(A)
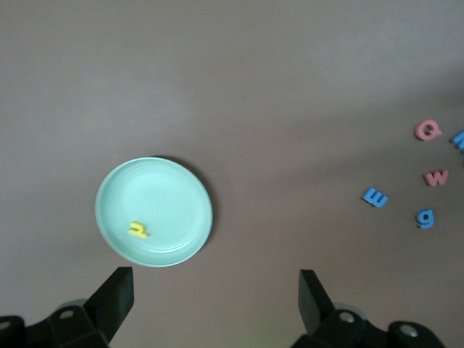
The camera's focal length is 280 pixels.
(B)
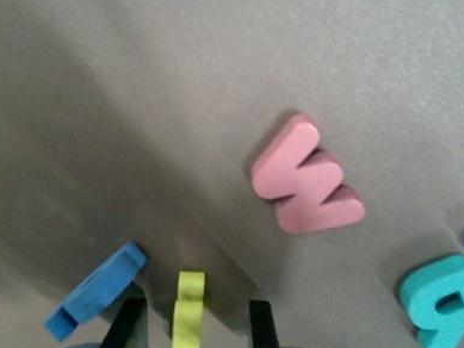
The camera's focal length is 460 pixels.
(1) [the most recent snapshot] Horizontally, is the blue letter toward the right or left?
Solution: left
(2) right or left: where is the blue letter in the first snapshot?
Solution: right
